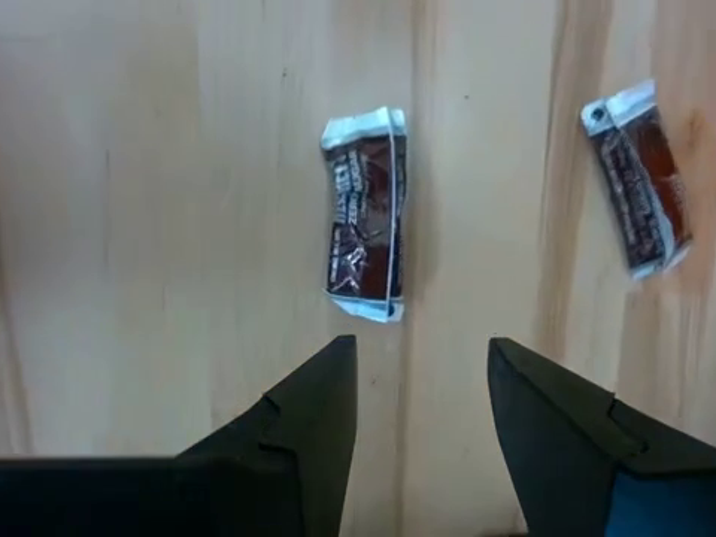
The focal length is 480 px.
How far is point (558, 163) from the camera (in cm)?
19.5
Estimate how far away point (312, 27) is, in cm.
16.9
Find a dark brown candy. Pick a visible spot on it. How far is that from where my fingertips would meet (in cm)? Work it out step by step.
Where the fingertips would meet: pixel (426, 357), depth ≈ 11.0 cm
Dark brown candy: pixel (364, 217), depth ≈ 17.1 cm
Ahead = object depth − fingertip depth = 17.1 − 11.0 = 6.1 cm
Right of the fingertips ≈ -1.6 cm
Down from the fingertips ≈ -3.9 cm
Distance = √(ahead² + right² + down²) = √(6.1² + (-1.6)² + (-3.9)²) = 7.4 cm
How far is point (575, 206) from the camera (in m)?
0.200
